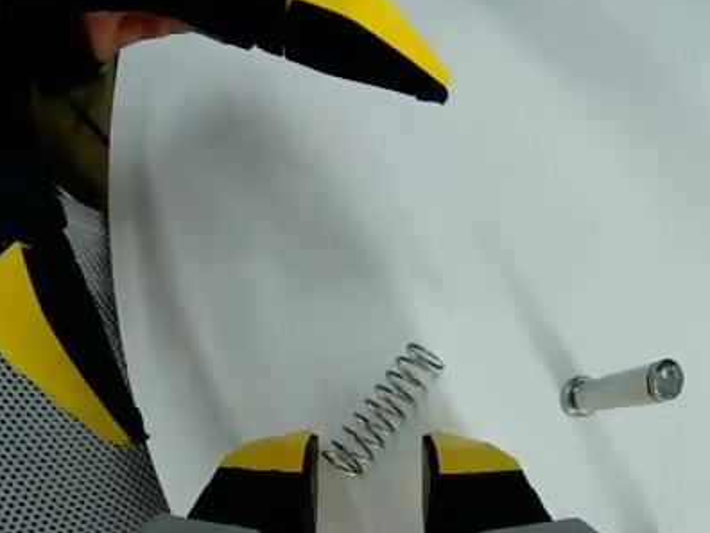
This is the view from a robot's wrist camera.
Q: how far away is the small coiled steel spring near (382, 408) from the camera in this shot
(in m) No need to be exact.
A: 0.13 m or so.
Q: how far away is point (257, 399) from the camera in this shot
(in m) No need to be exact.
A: 0.14 m or so.
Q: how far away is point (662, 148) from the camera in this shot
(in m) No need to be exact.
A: 0.16 m or so.
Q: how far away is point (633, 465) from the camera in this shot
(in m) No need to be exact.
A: 0.11 m or so.
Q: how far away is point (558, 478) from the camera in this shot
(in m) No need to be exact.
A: 0.11 m or so.
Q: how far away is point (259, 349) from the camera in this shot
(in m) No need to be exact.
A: 0.14 m or so.
